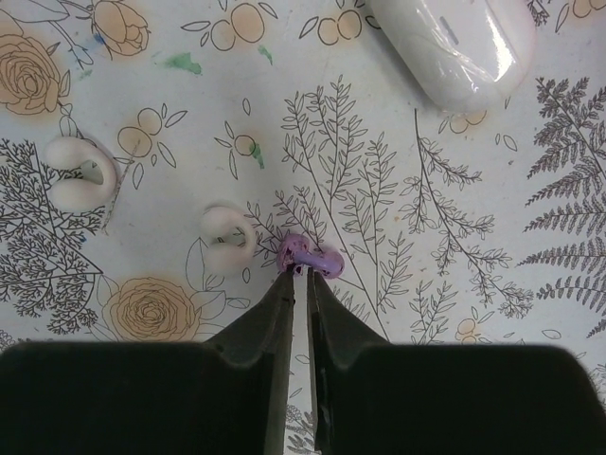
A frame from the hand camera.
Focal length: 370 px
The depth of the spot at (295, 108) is 14 cm.
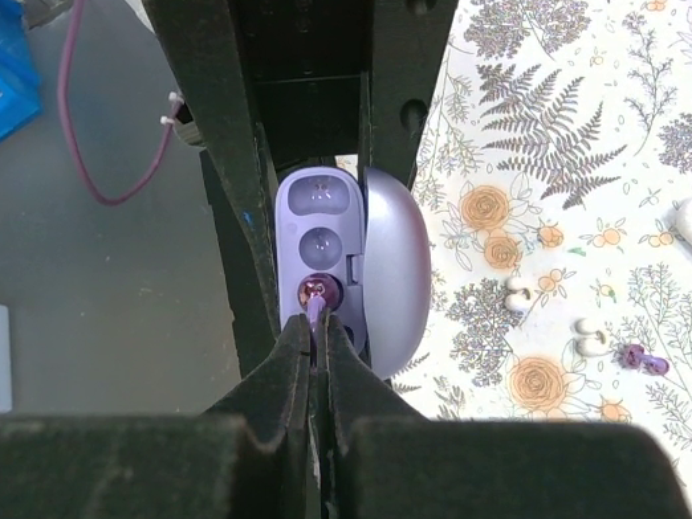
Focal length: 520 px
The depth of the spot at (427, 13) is 13 cm.
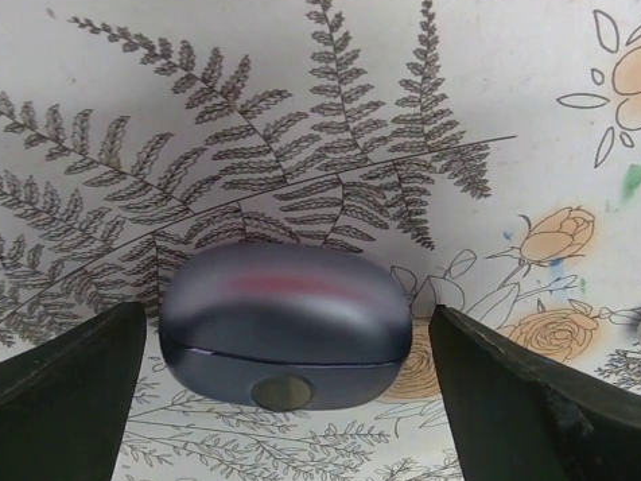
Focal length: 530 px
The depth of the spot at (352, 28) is 11 cm.
